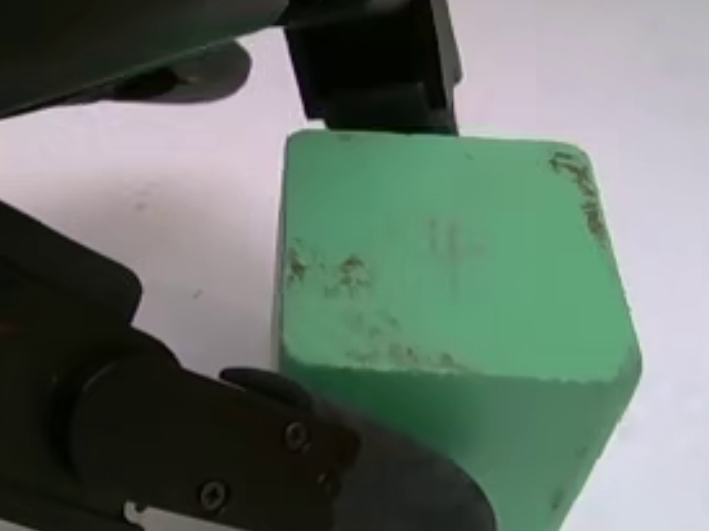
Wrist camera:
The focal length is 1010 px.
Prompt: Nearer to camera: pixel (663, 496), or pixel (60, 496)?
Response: Should be pixel (60, 496).

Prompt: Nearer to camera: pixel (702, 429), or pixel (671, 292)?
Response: Should be pixel (702, 429).

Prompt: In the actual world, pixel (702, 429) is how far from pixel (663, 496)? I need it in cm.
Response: That's roughly 2.3 cm.

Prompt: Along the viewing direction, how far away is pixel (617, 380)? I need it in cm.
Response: Its depth is about 12.7 cm.

